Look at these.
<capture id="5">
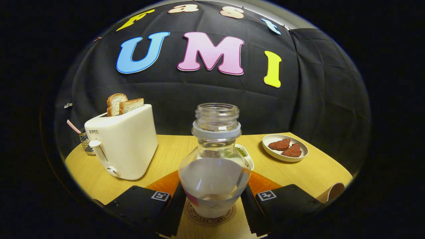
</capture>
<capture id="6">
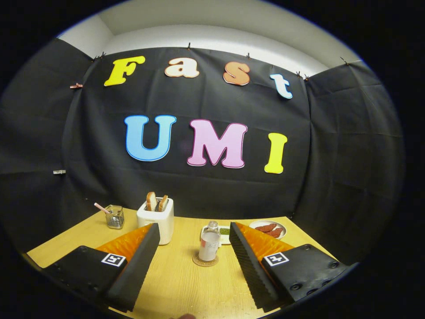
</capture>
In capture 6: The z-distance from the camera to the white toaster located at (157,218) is 43.0 centimetres.
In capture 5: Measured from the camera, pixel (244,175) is 8.3 centimetres away.
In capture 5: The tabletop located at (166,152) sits 30.9 centimetres from the camera.
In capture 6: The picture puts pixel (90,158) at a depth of 69.0 centimetres.
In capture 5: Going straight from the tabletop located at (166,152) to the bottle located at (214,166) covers 28.5 centimetres.
